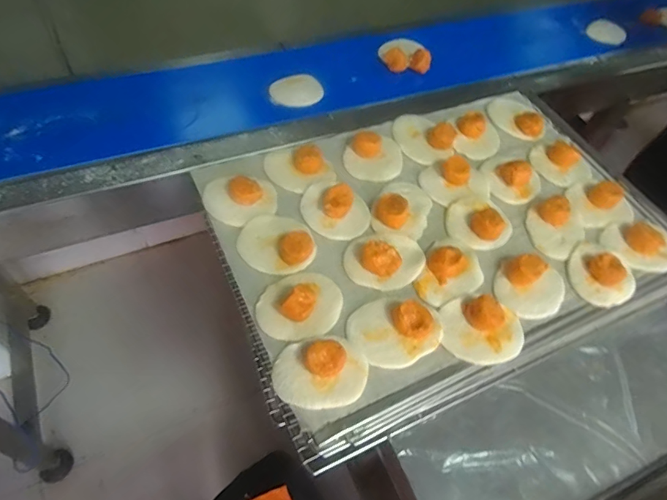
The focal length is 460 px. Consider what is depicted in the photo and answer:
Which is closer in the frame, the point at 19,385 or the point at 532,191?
the point at 532,191

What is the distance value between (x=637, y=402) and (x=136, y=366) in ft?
3.985

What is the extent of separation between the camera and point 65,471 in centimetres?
118.8

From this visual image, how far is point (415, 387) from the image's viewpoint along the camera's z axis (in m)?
0.517

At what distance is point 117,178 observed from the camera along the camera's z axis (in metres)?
0.699

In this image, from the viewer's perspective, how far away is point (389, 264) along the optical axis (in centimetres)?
57.8

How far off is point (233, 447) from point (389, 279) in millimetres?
877

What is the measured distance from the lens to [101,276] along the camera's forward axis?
153.4cm

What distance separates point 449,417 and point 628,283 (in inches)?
11.70

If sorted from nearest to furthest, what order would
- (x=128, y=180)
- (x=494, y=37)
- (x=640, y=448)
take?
(x=640, y=448) < (x=128, y=180) < (x=494, y=37)

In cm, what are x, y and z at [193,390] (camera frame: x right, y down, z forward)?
(-39.3, 39.3, 130.2)

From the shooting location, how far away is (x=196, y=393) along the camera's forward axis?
4.255 ft

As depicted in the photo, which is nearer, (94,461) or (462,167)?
(462,167)

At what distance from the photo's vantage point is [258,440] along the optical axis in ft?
4.038

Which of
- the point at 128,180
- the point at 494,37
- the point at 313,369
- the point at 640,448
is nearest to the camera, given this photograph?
the point at 313,369

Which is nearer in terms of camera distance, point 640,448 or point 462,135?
point 640,448

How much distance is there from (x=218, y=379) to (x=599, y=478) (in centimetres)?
98.4

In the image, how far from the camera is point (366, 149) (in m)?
0.697

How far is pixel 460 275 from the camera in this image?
1.943 feet

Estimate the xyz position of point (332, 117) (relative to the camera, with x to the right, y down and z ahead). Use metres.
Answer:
(-0.001, -0.234, 0.823)

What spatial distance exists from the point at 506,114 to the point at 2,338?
1298 mm

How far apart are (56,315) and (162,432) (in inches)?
20.36

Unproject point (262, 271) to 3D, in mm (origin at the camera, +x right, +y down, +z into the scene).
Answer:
(-87, 26, 572)
